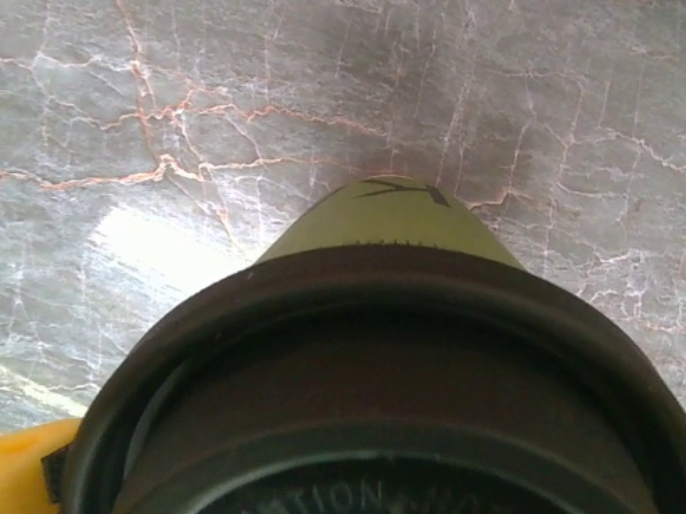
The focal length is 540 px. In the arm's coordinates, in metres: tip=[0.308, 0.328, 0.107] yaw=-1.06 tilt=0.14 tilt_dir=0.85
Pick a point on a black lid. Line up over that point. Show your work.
Black lid: pixel (387, 412)
Where the gripper would land: (392, 262)
Error right in the image ~ 0.002 m
Error up in the image ~ 0.031 m, after correcting for the viewing angle (in raw pixels, the point is below the landing spot)
Image right, in the arm's axes = (cos(yaw), sin(yaw)) = (cos(-1.06), sin(-1.06)) = (0.489, -0.872)
Image up, in the arm's axes = (-sin(yaw), cos(yaw)) = (0.872, 0.489)
Move = error right * image right + error up * image up = 0.002 * (0.489, -0.872) + 0.031 * (0.872, 0.489) = (0.028, 0.013) m
Target = tip + move = (0.308, 0.328) + (0.028, 0.013) = (0.336, 0.341) m
Length of the move = sqrt(0.028**2 + 0.013**2) = 0.031 m
Lined up already (within 0.02 m)? 0.031 >= 0.02, so no
